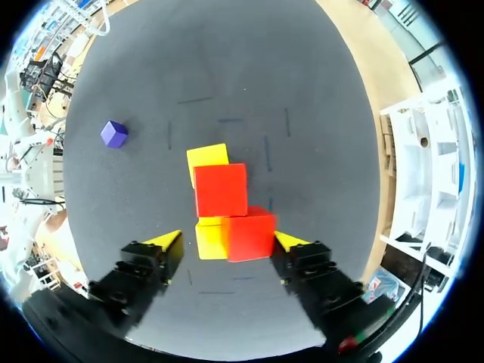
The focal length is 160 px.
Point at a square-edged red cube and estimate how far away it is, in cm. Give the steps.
Pixel: (221, 184)
Edges: (195, 191), (247, 189)
Apparent size = √((247 − 195)² + (191 − 189)²) = 52 px
Real size ≈ 2.9 cm
Distance = focal length × real size ÷ apparent size = 160 × 2.9 ÷ 52 = 8.9 cm
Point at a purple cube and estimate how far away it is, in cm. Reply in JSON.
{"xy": [115, 132], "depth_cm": 18.1}
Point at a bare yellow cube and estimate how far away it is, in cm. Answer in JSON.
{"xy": [210, 247], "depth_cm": 11.9}
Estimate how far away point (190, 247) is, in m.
0.211
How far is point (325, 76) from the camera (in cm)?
19.2
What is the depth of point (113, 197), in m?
0.215
